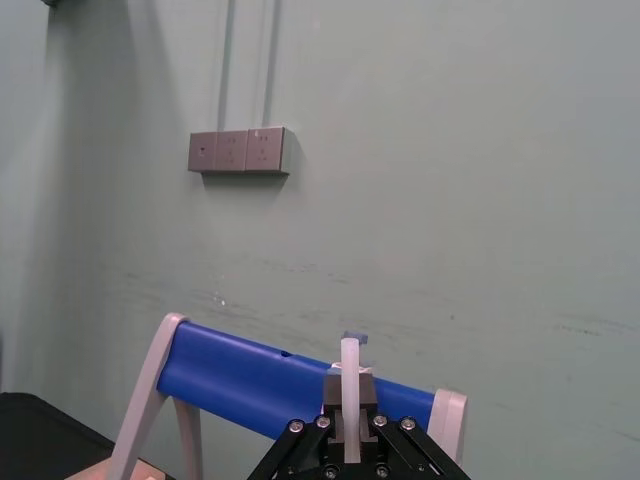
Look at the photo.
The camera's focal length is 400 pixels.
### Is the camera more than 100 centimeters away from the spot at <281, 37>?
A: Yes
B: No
B

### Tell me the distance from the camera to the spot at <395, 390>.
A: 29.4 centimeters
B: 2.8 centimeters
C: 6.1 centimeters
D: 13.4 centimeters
A

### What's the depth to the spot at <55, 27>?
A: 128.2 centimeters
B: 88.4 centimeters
A

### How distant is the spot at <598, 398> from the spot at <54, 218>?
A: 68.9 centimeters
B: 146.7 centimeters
B

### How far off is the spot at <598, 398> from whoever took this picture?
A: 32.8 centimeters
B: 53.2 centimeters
B

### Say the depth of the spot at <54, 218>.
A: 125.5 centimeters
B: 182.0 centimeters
A

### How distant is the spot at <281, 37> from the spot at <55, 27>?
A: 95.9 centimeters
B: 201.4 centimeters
A

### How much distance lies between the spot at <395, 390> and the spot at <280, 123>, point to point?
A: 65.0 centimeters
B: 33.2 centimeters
A

